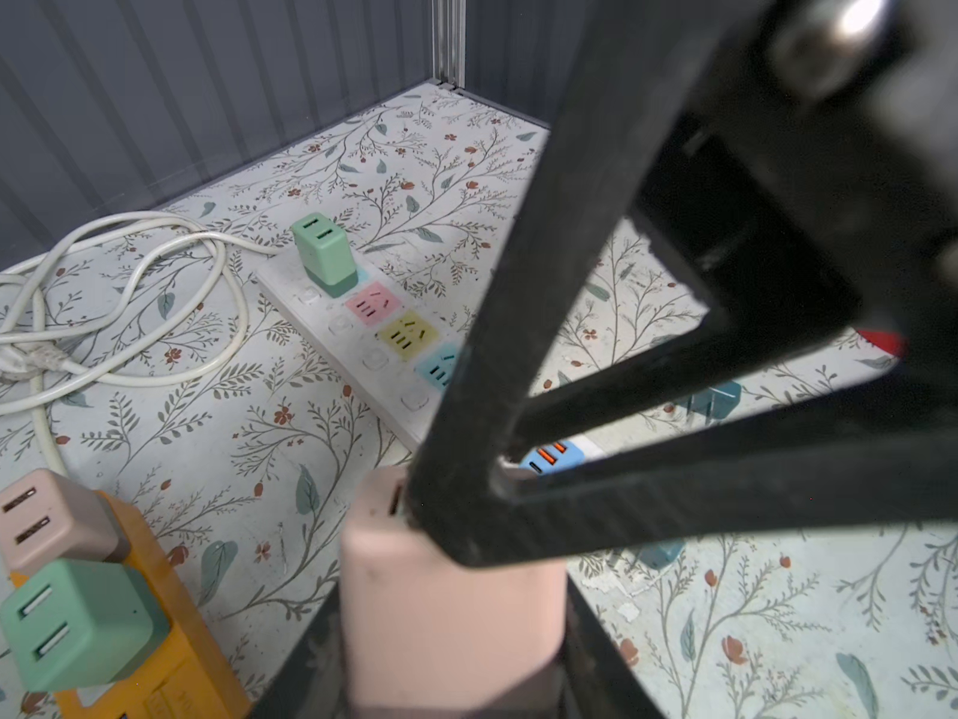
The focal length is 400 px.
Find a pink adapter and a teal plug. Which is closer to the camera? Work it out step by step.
Pink adapter: pixel (452, 635), depth ≈ 6.8 cm
Teal plug: pixel (81, 620), depth ≈ 15.3 cm
Compare the depths: 6.8 < 15.3
Closer: pink adapter
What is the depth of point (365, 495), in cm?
7.8
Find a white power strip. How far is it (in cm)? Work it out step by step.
Location: (385, 343)
Edge pixels: (330, 363), (406, 292)
Size in pixels = √((406 − 330)² + (363 − 292)²) = 104 px
Actual size ≈ 7.8 cm
Depth = focal length × actual size ÷ size in pixels = 400 × 7.8 ÷ 104 = 30.0 cm
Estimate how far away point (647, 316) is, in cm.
34.7
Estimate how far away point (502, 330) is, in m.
0.05
